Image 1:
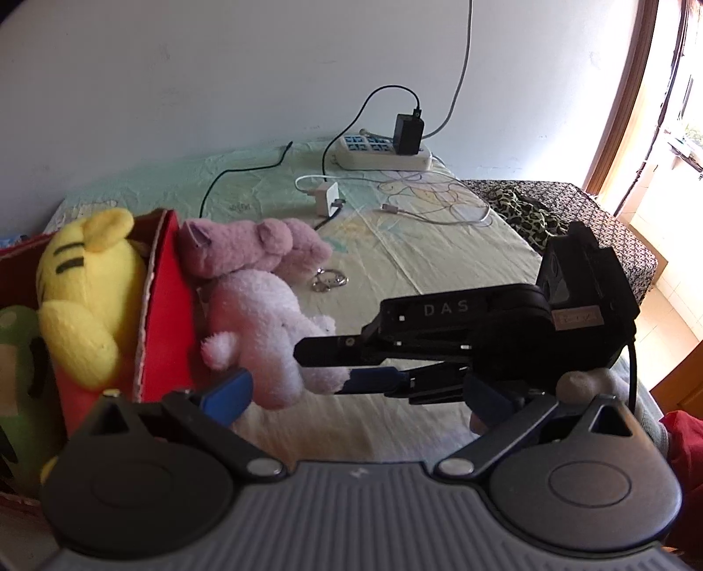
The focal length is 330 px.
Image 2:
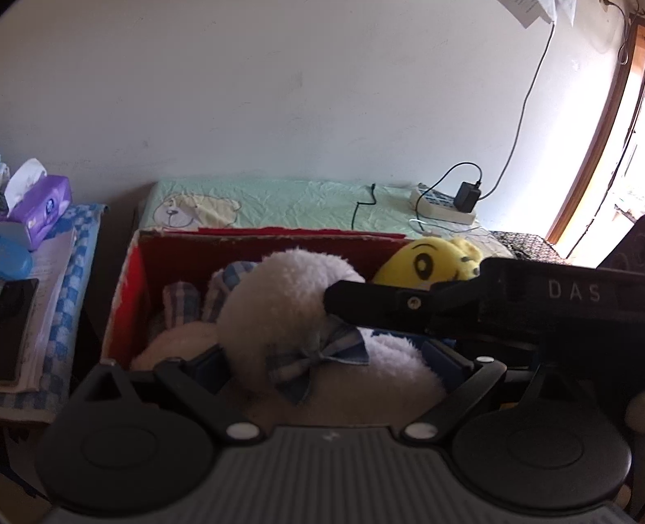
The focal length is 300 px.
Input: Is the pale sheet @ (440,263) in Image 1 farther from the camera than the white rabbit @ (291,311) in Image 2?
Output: Yes.
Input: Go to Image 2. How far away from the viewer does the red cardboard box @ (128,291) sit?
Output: 16.4 centimetres.
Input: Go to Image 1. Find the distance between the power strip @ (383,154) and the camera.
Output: 50.8 centimetres.
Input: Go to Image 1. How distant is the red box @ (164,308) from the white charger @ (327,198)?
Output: 27.9 centimetres.
